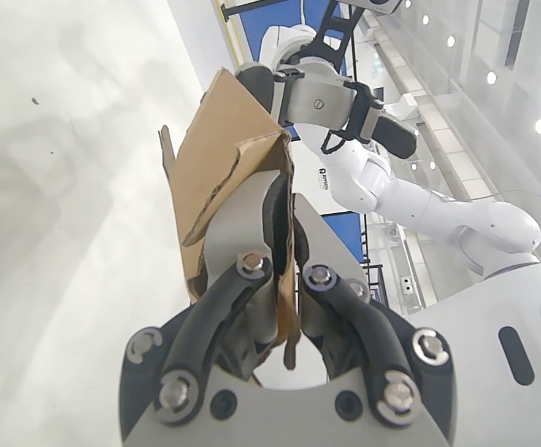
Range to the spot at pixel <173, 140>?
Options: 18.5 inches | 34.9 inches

18.5 inches

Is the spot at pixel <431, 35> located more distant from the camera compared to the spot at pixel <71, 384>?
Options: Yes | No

Yes

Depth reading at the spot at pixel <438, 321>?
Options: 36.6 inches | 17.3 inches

17.3 inches

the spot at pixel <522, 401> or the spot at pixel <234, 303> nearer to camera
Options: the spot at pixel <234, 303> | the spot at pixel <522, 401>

the spot at pixel <234, 303>

